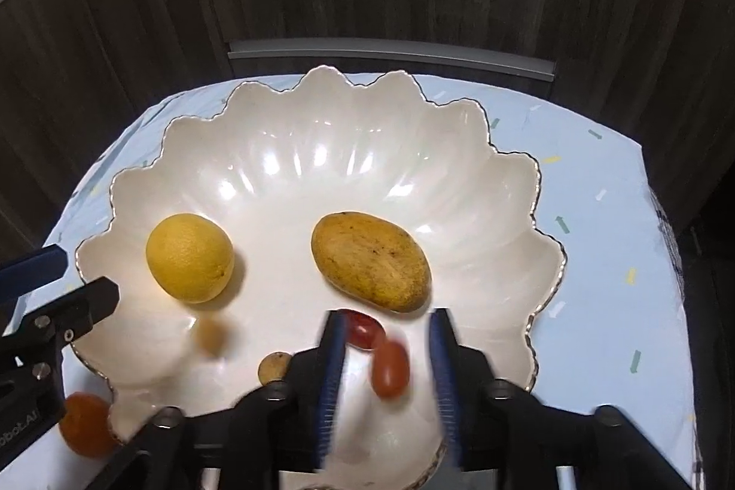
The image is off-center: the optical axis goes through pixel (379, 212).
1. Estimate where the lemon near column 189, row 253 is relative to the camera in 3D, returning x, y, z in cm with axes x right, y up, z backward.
(-11.1, -1.6, -18.9)
